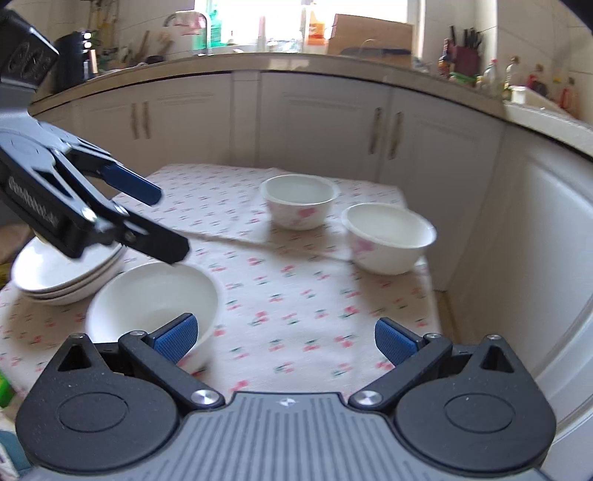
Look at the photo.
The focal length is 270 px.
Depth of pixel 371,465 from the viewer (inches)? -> It's about 1.4 inches away.
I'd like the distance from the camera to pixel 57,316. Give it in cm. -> The depth is 23.0 centimeters.
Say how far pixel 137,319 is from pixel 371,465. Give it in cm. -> Close to 25.5 centimeters.
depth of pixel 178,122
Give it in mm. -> Somewhere near 819 millimeters.
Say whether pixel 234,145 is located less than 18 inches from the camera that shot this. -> Nope
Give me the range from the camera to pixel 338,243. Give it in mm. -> Around 368 millimeters.
